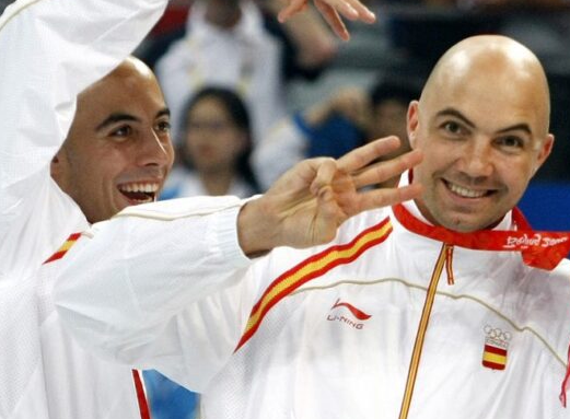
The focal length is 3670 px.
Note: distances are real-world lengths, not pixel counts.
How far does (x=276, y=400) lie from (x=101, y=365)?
779mm

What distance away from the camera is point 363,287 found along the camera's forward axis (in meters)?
8.78

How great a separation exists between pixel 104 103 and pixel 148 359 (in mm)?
1346

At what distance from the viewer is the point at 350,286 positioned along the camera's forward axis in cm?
879

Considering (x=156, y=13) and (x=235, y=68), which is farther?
(x=235, y=68)

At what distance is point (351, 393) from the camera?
28.0 ft

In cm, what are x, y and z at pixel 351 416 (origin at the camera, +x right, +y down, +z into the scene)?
(15, 48, 851)

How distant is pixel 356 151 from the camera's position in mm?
7962

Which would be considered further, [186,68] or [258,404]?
[186,68]

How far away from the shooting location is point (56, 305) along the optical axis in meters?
8.50

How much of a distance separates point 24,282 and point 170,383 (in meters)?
6.50

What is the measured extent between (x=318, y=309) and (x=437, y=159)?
0.48 meters

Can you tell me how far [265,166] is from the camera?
1804cm

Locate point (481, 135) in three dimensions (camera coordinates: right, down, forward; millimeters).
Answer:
(457, -172, 8505)

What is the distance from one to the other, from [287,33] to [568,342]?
32.9 feet

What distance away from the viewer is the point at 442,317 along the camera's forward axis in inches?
340

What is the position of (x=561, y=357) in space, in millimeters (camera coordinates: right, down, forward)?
(646, 345, 8551)

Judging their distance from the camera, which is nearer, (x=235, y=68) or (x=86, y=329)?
(x=86, y=329)

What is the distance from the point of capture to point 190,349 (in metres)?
8.71

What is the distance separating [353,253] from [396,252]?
0.11 m

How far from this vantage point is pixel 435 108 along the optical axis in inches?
340
